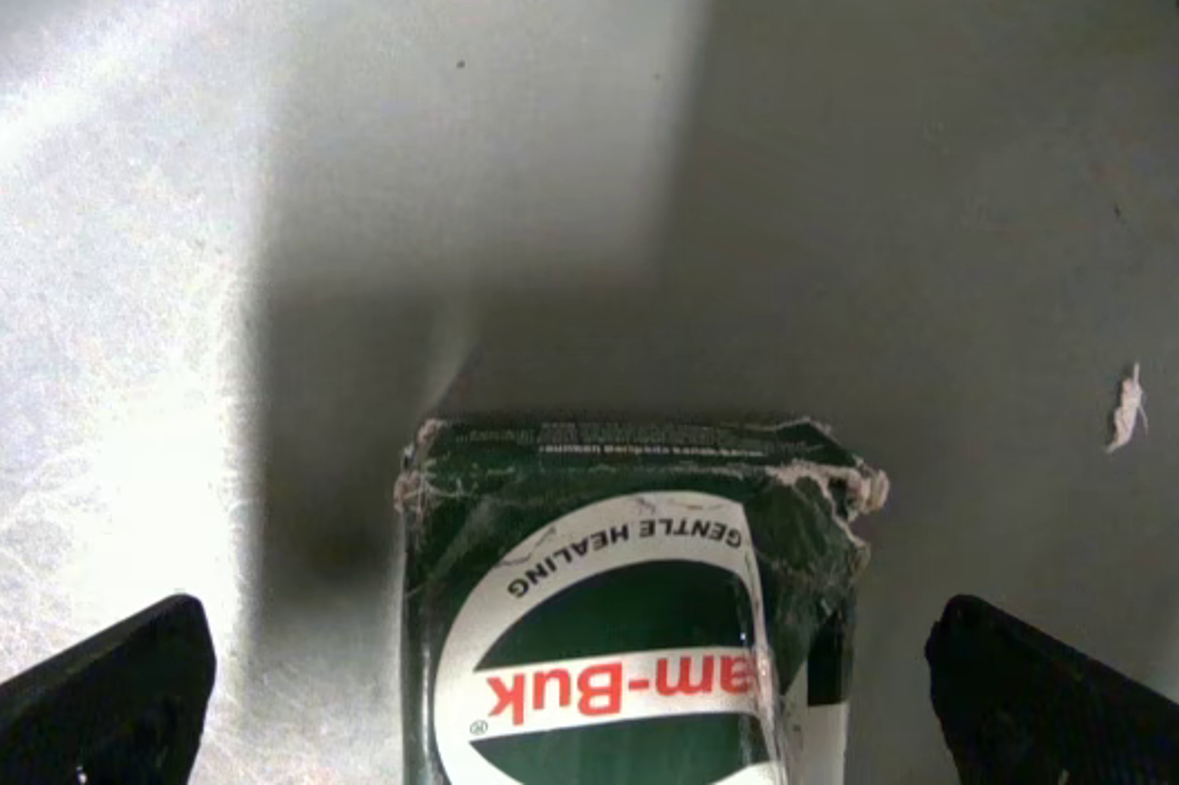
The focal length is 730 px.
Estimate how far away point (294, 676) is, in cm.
11.1
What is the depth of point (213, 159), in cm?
9.8
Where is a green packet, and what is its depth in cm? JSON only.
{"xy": [636, 557], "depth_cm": 8.7}
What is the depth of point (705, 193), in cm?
10.7
